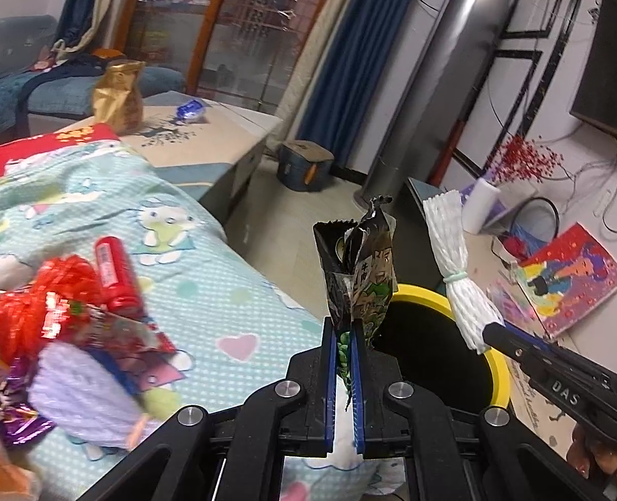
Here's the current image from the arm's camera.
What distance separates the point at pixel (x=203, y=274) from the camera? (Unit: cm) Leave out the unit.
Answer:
30.4
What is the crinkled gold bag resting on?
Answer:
The gold bag is resting on the pale table at the back of the room.
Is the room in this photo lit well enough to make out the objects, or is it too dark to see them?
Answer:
It is lit well enough to make out the objects.
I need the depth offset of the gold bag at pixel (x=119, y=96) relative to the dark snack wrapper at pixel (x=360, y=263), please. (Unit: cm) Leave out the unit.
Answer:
67.0
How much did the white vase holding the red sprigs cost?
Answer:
Can't tell from the photo
